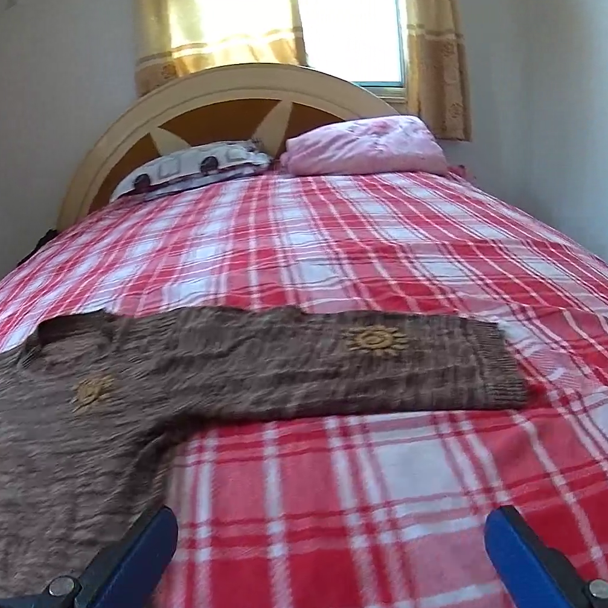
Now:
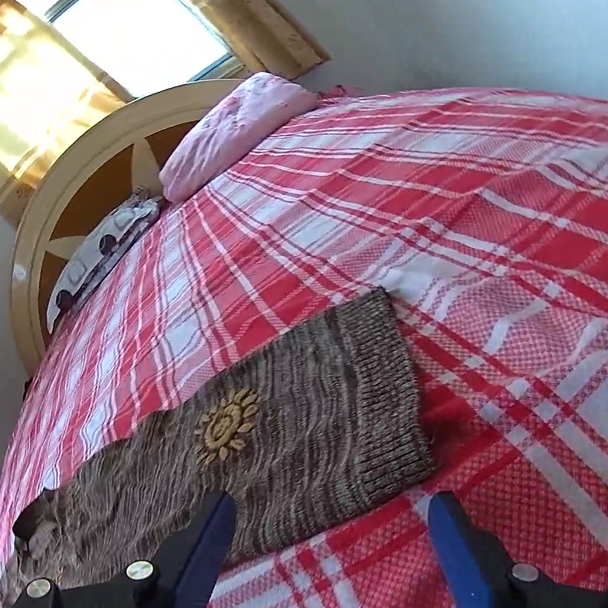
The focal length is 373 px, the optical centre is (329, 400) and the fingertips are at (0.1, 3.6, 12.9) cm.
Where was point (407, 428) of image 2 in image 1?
[516, 383]
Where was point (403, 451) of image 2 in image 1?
[515, 389]
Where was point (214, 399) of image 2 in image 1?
[360, 323]
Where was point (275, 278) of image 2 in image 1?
[411, 281]
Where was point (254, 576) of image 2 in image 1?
[409, 417]
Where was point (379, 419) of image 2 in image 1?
[498, 375]
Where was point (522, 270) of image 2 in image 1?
[573, 355]
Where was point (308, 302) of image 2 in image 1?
[440, 307]
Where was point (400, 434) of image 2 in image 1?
[514, 383]
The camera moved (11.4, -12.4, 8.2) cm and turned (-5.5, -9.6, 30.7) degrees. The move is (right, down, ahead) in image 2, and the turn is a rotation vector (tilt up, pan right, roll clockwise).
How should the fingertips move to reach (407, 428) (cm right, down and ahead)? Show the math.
Same point in image 1: (516, 383)
Lens distortion: too large to triangulate
Estimated depth ≈ 14.0 cm
Right of the camera = (x - centre x) · depth / focal length = (407 - 329) · 14.0 / 373 = 2.9 cm
Down from the camera = (y - centre y) · depth / focal length = (428 - 400) · 14.0 / 373 = 1.1 cm
Offset = (right, down, depth) - fingertips = (2.9, 1.1, 14.0) - (0.1, 3.6, 12.9) = (2.8, -2.5, 1.1) cm
Between the fingers? no
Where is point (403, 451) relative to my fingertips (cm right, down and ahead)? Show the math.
Same point in image 1: (515, 389)
Lens distortion: too large to triangulate
Estimated depth ≈ 13.5 cm
Right of the camera = (x - centre x) · depth / focal length = (403 - 329) · 13.5 / 373 = 2.7 cm
Down from the camera = (y - centre y) · depth / focal length = (451 - 400) · 13.5 / 373 = 1.8 cm
Offset = (right, down, depth) - fingertips = (2.7, 1.8, 13.5) - (0.1, 3.6, 12.9) = (2.6, -1.8, 0.6) cm
Between the fingers? maybe
